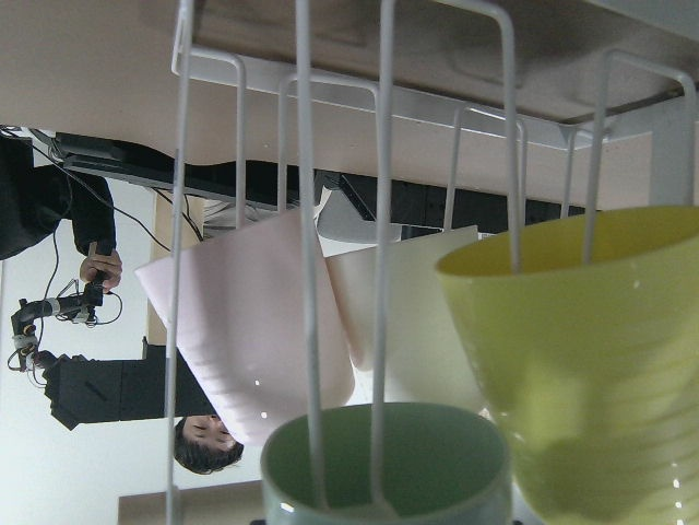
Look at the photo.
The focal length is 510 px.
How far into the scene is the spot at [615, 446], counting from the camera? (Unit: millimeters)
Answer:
127 millimeters
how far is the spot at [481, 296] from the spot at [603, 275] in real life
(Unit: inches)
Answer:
1.2 inches
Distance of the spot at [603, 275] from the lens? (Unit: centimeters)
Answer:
11.5 centimeters
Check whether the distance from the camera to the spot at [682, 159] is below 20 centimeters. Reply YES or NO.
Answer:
NO
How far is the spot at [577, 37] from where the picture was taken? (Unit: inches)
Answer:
7.4 inches
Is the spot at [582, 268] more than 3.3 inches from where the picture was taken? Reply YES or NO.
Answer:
YES
